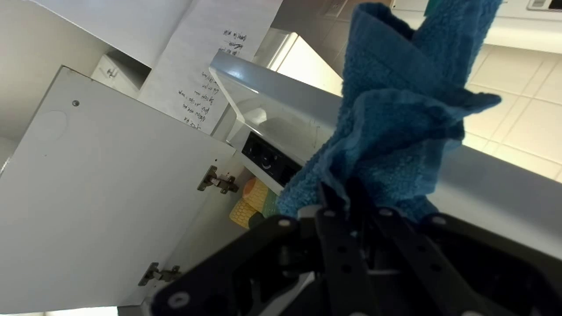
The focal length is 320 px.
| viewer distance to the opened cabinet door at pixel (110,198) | 61 centimetres |
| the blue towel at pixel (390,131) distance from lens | 15 centimetres |
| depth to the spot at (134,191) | 63 centimetres |
